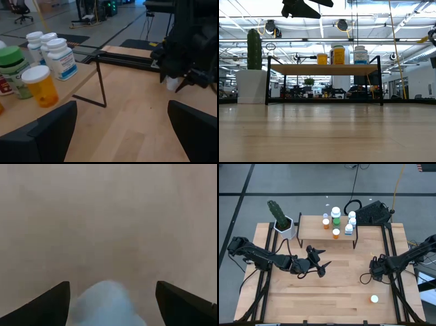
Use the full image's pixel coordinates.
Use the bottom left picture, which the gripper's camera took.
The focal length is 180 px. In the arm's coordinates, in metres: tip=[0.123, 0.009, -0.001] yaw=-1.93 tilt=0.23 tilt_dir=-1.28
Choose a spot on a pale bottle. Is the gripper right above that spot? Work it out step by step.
Pale bottle: pixel (108, 314)
Where the gripper would land: (105, 278)
Offset right in the image ≈ 0.001 m
Offset up in the image ≈ -0.026 m
Image right, in the arm's axes = (cos(yaw), sin(yaw)) = (cos(-1.93), sin(-1.93)) = (-0.352, -0.936)
Image up, in the arm's axes = (-sin(yaw), cos(yaw)) = (0.936, -0.352)
Move = offset right * image right + offset up * image up = 0.001 * (-0.352, -0.936) + (-0.026) * (0.936, -0.352) = (-0.025, 0.008) m
Goal = tip + move = (0.123, 0.009) + (-0.025, 0.008) = (0.098, 0.017) m
Length of the move = sqrt((-0.025)^2 + 0.008^2) = 0.026 m
Lined up (within 0.02 m)? 0.026 >= 0.02, so no
